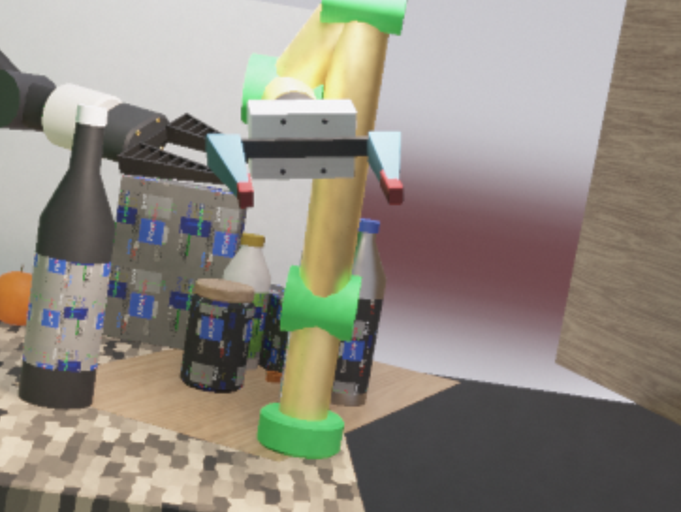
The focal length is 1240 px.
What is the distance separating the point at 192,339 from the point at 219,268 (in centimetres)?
19.8

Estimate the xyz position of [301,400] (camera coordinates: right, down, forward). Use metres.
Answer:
(-0.038, 0.141, 1.213)

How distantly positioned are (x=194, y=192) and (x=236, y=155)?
2.025ft

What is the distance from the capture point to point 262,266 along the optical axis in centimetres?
154.0

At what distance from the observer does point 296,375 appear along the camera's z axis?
121.3cm

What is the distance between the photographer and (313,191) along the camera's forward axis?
116.0 centimetres

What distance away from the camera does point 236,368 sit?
140.7 cm

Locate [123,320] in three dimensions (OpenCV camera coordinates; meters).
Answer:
(-0.281, 0.084, 1.603)

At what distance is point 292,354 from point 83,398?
0.221 metres

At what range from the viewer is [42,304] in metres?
1.227

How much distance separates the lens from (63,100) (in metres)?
1.356

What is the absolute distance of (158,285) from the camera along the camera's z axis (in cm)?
159.3

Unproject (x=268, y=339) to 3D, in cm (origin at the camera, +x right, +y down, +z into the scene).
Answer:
(-9.2, 10.6, 156.4)

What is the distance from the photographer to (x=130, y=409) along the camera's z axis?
1.281m

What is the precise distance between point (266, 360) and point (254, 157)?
58.9 centimetres

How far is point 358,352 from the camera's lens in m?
1.438

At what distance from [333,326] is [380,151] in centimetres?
26.4
